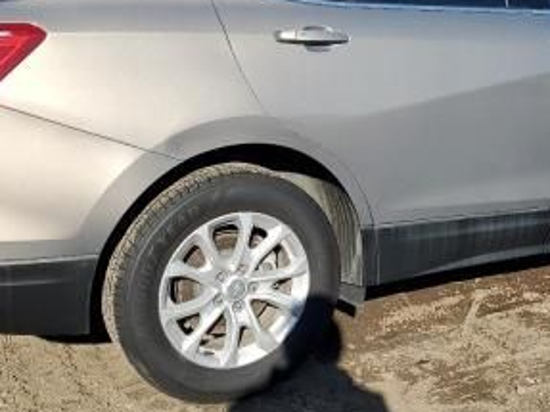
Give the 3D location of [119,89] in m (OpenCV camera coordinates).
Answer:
(-0.47, -0.35, 3.10)

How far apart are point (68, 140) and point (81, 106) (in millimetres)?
109

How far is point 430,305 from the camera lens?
4.25 meters

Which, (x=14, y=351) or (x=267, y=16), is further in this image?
(x=14, y=351)

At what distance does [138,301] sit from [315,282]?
0.61 m

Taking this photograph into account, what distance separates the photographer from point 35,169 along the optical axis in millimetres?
3052

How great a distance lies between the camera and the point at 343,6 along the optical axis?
3419mm

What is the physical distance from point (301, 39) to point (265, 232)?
0.66m

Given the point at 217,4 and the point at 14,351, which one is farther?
the point at 14,351

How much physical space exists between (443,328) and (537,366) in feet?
1.53

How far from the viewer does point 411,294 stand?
4.38 m

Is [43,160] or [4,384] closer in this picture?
[43,160]

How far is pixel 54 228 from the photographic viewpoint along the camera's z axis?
10.2ft

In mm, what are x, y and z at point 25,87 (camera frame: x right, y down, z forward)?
(-721, -349, 3022)

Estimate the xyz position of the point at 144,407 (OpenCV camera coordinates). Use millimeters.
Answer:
(-424, 660, 3486)

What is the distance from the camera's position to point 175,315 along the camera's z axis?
10.9 ft

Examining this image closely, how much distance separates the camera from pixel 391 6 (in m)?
3.49

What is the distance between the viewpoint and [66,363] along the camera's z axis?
3840mm

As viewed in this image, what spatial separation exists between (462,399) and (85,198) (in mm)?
1413

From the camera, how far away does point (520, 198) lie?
3738mm

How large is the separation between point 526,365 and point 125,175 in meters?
1.61
